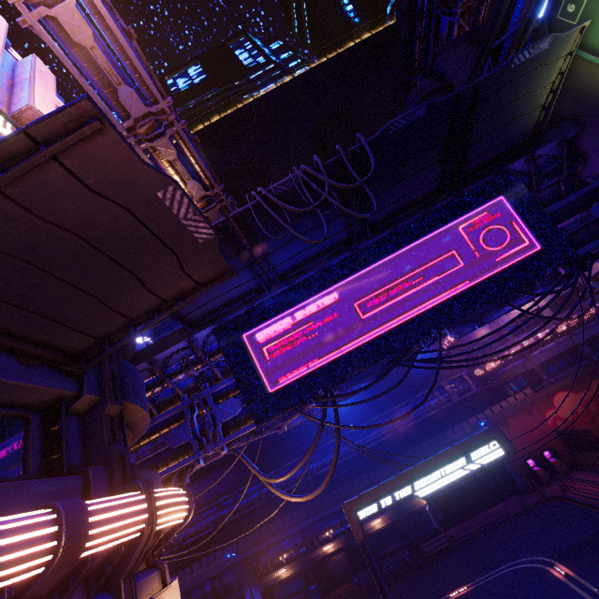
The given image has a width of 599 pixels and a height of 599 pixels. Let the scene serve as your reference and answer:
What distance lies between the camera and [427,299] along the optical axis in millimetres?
11859

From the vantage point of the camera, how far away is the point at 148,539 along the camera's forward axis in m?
5.61

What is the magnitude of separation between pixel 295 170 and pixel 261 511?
1360 inches

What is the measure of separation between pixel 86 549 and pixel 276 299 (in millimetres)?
9115

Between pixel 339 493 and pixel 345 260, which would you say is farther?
pixel 339 493

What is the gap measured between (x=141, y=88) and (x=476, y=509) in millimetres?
19520

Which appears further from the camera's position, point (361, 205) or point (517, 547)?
point (517, 547)

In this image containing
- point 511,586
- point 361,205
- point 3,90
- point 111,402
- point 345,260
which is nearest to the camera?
point 111,402

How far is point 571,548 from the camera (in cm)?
1591

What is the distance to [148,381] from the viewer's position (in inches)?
539

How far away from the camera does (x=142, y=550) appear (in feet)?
18.2

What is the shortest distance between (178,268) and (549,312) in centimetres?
3921

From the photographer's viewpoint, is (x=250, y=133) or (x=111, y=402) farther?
(x=250, y=133)

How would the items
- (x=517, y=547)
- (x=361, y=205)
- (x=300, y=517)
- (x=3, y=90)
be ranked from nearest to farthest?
(x=3, y=90), (x=361, y=205), (x=517, y=547), (x=300, y=517)

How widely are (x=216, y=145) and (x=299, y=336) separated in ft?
221

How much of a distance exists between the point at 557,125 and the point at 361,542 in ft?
58.3

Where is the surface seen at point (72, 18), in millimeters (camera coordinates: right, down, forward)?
(-7744, -9596, 10219)

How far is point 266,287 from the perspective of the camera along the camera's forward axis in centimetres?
1255

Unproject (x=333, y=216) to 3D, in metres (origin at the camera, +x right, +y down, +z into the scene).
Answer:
(1.31, -3.17, 11.48)

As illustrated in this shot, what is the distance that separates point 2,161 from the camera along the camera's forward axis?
11.8 ft

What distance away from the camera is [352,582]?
2595 cm

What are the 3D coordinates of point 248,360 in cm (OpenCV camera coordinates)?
(-208, 250, 1220)

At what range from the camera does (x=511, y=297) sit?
1339 cm
